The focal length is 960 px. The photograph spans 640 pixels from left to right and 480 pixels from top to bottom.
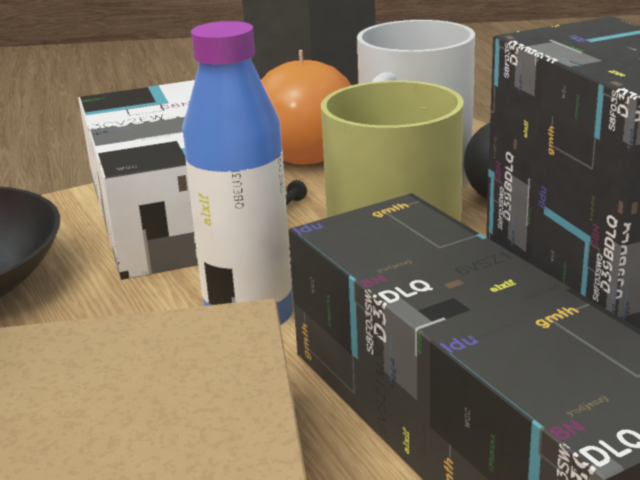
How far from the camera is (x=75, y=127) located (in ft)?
9.86

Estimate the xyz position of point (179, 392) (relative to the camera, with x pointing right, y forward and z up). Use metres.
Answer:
(-0.055, 0.379, -0.060)

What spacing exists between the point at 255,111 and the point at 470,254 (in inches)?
5.01

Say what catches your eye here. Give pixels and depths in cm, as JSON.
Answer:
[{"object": "box", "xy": [570, 156], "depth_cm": 39.1}]

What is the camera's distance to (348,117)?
58.4 cm

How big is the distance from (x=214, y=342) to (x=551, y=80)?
0.584 feet

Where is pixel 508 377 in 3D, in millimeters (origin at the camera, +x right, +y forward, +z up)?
(68, 346, -50)

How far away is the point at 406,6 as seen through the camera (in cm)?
384.9

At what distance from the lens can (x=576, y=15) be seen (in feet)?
12.70

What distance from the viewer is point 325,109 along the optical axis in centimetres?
54.5

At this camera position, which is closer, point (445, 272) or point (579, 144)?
point (579, 144)

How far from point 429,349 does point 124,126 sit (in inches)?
12.70

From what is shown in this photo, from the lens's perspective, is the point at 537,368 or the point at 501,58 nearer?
the point at 537,368

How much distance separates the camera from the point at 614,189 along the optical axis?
1.209ft

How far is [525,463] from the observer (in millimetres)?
334

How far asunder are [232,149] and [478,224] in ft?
0.70

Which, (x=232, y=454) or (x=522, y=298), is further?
(x=522, y=298)

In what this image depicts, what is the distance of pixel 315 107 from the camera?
26.73 inches
